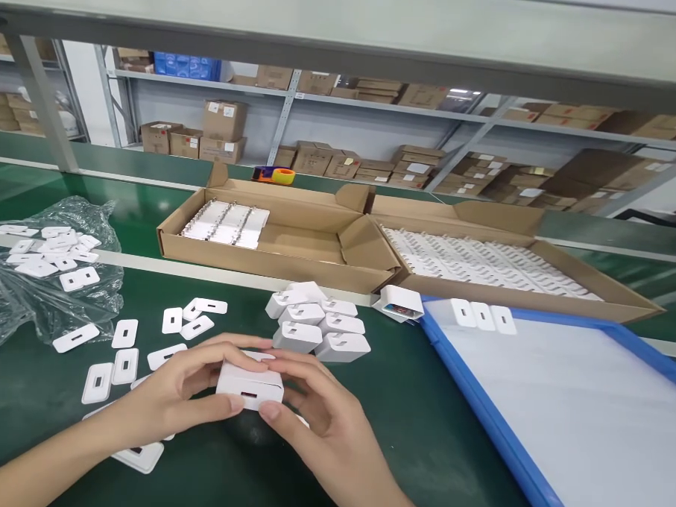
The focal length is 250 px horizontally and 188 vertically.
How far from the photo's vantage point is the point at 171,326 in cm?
28.6

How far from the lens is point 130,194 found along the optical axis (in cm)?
385.3

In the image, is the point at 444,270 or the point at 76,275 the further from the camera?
the point at 444,270

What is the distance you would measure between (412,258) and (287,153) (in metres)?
2.765

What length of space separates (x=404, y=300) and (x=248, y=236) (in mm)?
290

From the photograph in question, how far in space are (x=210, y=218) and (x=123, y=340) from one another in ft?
1.118

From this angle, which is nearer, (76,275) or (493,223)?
(76,275)

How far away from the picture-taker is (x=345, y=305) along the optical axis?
1.263 feet

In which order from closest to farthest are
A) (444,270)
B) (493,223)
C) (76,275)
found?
(76,275)
(444,270)
(493,223)

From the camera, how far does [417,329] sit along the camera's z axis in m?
0.477

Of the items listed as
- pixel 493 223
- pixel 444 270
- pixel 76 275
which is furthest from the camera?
pixel 493 223

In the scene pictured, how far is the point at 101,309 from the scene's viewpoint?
0.849 feet

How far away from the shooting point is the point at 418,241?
0.685 m

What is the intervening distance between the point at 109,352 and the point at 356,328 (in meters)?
0.316

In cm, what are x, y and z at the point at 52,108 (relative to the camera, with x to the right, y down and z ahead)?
(-69.2, -50.6, 39.8)

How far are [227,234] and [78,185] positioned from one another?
27.75 inches

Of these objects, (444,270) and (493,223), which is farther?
(493,223)

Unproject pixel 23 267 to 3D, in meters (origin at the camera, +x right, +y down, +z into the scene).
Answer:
(-0.477, 0.034, 0.238)

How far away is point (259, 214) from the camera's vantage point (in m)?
0.563

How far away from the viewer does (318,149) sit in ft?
9.748

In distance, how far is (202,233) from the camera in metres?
0.416

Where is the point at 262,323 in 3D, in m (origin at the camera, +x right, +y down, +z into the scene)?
(-0.107, 0.141, 0.366)

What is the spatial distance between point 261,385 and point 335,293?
11.74 inches
